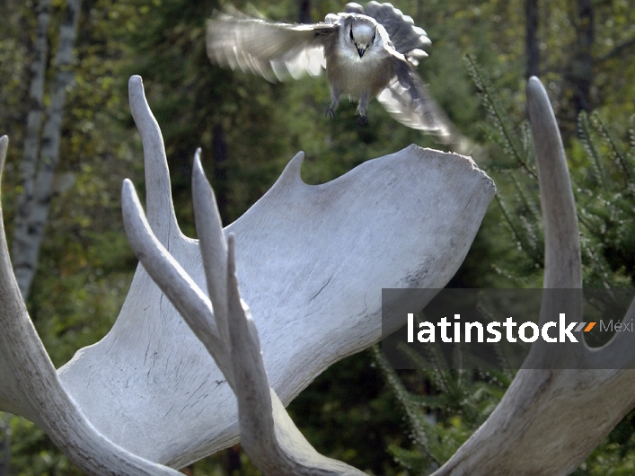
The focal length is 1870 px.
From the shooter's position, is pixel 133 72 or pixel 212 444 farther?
pixel 133 72

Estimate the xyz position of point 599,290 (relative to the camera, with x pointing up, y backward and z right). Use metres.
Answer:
(-0.21, -7.39, 1.11)

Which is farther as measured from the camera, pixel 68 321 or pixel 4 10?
pixel 4 10

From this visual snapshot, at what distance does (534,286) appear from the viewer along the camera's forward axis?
808 centimetres

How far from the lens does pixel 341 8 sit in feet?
87.8

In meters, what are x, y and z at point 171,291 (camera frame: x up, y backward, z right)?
(-0.11, -3.74, -0.29)

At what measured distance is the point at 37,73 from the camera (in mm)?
19050

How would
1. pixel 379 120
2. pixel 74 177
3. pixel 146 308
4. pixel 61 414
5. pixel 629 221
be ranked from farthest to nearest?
pixel 74 177, pixel 379 120, pixel 629 221, pixel 146 308, pixel 61 414

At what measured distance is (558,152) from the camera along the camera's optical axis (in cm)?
316

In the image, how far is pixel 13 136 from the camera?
2695 centimetres

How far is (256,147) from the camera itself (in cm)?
2048

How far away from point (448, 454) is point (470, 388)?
667 mm

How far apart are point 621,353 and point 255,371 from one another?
0.71 meters

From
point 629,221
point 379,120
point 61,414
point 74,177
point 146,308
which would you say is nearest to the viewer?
point 61,414

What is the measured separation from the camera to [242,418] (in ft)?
11.7

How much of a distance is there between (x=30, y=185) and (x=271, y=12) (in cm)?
307

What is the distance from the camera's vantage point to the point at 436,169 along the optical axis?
5300mm

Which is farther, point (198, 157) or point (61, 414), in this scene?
point (61, 414)

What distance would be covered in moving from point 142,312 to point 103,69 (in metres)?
20.1

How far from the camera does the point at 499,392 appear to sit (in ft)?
25.4

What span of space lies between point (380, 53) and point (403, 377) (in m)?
12.9

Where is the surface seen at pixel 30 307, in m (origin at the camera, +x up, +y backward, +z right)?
(-0.78, -20.93, -3.19)

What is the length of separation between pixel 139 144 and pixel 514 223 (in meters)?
12.0
